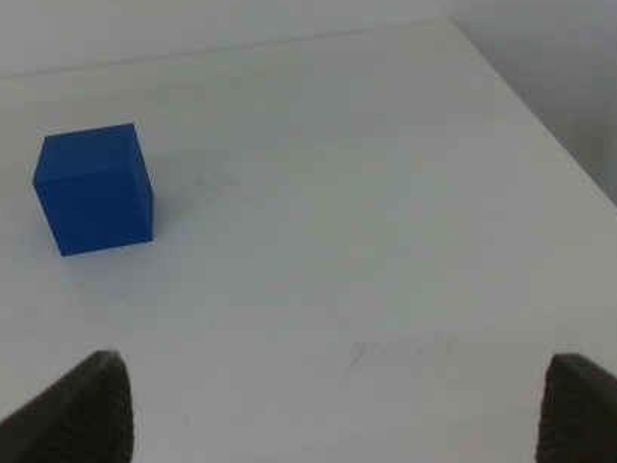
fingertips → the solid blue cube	0.271 m
